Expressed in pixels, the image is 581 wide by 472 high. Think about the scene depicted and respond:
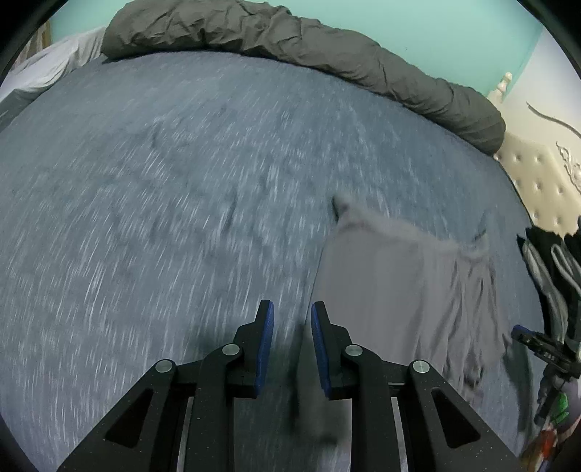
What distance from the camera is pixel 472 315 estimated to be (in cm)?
21.2

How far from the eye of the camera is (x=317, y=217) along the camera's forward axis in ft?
0.71

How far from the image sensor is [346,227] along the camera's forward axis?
220 mm

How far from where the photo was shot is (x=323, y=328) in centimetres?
9.4

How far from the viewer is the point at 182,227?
0.563 feet

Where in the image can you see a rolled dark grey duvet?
(291, 40)

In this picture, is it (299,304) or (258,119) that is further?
(258,119)

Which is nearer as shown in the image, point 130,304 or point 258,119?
point 130,304

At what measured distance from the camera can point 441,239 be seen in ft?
0.87

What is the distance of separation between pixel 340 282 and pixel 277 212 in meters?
0.09

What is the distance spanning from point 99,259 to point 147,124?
0.655ft

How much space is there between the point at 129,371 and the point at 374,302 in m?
0.20

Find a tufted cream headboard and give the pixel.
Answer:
(541, 185)

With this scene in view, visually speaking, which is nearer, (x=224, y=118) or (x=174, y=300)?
(x=174, y=300)

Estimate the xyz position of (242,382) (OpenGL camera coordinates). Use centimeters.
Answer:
(-1.6, -4.5, -6.5)

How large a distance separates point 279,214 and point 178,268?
0.336ft

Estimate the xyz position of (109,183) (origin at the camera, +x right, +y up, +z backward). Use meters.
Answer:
(-0.185, 0.065, -0.167)

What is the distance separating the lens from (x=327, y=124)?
33.1cm

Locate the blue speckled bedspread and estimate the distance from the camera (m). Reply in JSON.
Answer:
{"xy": [163, 218], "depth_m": 0.170}

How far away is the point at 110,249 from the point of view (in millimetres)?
141
